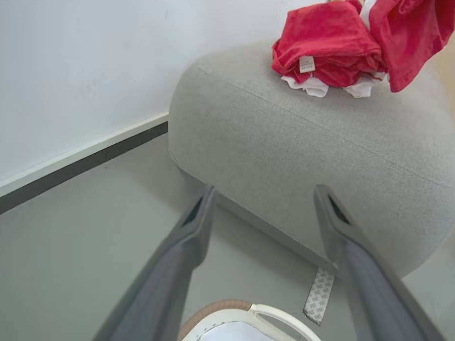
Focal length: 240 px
estimated depth of the red garment at (326, 35)	372 mm
true width of the red garment at (326, 35)	152 mm
